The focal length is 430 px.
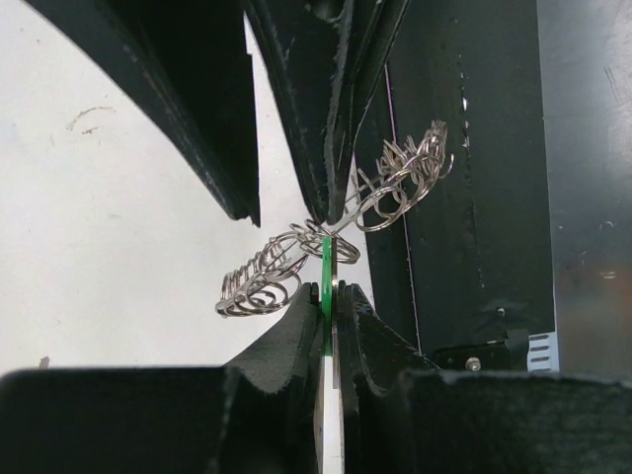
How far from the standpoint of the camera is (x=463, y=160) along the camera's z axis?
1.216ft

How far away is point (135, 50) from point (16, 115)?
385 mm

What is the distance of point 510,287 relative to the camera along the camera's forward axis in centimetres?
38.2

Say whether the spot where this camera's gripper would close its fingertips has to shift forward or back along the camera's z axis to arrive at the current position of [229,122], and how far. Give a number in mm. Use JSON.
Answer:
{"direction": "back", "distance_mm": 19}

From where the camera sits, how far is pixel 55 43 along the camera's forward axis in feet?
1.265

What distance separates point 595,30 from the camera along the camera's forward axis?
34.5 centimetres

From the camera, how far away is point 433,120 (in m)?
0.367

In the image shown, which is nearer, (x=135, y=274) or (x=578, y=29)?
(x=578, y=29)

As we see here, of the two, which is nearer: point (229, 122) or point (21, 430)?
point (21, 430)

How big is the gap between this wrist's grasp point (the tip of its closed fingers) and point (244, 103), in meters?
0.070

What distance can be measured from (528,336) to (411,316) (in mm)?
111

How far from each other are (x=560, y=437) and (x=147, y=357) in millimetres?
446

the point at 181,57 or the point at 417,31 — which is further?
the point at 417,31

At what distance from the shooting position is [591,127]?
0.357 metres

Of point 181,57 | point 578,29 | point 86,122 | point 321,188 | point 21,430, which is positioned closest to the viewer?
point 21,430

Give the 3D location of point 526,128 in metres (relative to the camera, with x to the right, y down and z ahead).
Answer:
(0.183, -0.094, 0.362)

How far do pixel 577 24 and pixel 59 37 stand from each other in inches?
17.48

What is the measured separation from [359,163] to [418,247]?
9.3 centimetres

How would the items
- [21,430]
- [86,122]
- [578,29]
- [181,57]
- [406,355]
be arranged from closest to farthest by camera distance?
[21,430], [406,355], [181,57], [578,29], [86,122]

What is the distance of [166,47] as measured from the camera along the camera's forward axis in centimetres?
10.2

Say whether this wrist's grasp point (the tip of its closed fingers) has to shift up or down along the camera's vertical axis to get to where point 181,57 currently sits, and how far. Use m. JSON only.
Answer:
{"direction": "up", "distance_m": 0.064}

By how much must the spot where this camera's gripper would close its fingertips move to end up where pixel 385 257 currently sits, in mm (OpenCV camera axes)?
(57, -1, 243)

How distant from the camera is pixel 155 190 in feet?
1.307

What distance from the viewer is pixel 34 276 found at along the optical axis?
0.421 m

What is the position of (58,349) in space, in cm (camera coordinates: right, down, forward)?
(-25.1, 11.0, 43.1)

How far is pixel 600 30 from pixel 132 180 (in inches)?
16.82

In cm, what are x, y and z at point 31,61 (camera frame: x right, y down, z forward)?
(-25.0, -15.4, 39.0)
